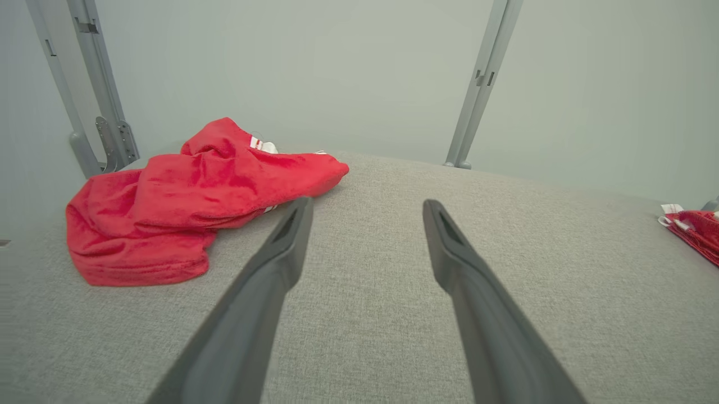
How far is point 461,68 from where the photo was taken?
66.8 cm

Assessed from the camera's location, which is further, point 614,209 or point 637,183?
point 637,183

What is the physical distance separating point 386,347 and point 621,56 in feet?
2.926

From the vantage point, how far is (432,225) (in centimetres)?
9.0

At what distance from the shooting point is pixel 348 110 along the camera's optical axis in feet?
2.397

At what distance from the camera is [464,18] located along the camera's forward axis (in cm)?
61.3

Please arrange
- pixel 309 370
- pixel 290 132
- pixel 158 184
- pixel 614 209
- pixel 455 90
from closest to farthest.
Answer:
pixel 309 370, pixel 158 184, pixel 614 209, pixel 455 90, pixel 290 132

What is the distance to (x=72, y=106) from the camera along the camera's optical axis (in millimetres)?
628

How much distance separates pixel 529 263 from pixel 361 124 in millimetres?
564

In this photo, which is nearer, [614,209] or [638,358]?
[638,358]

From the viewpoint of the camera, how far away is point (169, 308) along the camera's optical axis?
202mm

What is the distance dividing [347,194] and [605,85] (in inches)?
30.79

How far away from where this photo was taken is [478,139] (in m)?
0.775

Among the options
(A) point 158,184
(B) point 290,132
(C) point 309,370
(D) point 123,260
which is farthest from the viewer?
(B) point 290,132

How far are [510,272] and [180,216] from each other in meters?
0.307

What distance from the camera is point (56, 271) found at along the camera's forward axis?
0.216 metres

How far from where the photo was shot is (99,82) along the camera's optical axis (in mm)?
688

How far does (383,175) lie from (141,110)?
75.9 cm

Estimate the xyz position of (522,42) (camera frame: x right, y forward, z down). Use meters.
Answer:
(0.390, 0.641, -0.361)

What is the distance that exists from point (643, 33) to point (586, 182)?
0.413m

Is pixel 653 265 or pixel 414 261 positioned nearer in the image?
pixel 414 261

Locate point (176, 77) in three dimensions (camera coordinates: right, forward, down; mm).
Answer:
(-477, 701, -303)

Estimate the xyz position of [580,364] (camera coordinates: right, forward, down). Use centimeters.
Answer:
(17.0, 20.1, 13.2)
